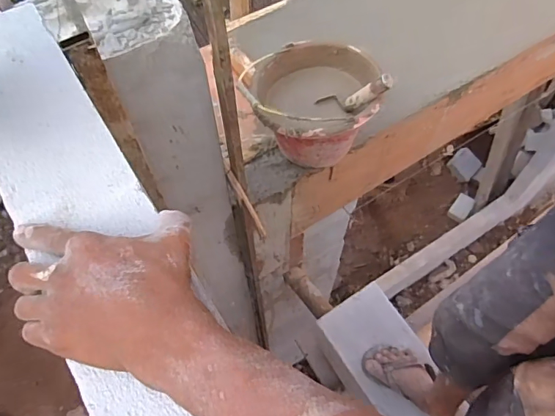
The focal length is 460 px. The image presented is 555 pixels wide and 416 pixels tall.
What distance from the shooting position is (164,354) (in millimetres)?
254

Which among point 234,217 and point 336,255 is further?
point 336,255

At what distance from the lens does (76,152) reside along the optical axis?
38.8cm

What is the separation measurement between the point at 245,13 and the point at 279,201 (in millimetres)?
677

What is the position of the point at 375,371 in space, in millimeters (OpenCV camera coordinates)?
(246, 413, 1157)

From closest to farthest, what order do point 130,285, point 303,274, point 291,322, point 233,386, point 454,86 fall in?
point 233,386
point 130,285
point 454,86
point 303,274
point 291,322

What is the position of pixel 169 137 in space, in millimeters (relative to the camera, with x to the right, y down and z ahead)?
(-183, -120, 780)

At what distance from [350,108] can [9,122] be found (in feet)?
2.591

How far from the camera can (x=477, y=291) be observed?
69.8 cm

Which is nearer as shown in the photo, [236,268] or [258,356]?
[258,356]

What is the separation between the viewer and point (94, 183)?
0.371 m

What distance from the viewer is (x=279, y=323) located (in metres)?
2.248

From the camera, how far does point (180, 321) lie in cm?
25.5

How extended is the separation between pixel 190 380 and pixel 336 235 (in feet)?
4.923

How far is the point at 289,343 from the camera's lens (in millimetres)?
2224

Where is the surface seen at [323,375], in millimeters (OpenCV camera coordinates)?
(138, 501, 1372)

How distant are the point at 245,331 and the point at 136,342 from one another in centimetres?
152.8

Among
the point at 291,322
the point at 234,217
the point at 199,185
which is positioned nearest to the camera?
the point at 199,185

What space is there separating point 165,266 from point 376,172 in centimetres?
117.4

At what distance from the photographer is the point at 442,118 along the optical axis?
4.675 ft

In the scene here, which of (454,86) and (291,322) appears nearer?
(454,86)

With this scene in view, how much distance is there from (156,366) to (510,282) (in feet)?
1.756

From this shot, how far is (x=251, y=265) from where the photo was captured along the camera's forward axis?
1376mm
